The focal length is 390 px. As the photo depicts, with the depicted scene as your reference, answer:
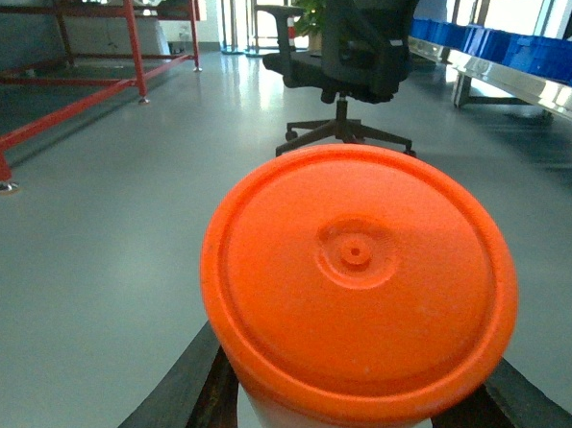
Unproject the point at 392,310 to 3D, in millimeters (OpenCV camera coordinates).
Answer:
(17, 15, 60)

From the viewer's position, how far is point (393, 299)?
60 millimetres

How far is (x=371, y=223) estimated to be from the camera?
62 mm

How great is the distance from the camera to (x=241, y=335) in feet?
0.195

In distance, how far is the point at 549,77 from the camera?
1562 mm

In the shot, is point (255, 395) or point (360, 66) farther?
point (360, 66)

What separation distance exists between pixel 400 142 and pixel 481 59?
72.1 cm

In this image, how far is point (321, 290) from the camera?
61 millimetres

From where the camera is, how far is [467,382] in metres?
0.057

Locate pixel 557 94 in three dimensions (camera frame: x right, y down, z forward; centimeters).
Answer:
(101.0, -44.8, 140.8)

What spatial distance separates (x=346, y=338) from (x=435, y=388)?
16 mm

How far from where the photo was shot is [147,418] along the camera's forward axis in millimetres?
61

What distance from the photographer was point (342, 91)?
62.64 inches

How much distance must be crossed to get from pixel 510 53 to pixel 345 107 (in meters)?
0.826

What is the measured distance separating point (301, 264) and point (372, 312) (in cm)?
1.4

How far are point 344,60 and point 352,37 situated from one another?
0.078m

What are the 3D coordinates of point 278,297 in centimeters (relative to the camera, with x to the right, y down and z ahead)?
(-0.1, 1.3, 6.1)

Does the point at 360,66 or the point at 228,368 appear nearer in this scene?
the point at 228,368

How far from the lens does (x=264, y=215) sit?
64 millimetres

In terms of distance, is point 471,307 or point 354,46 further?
point 354,46
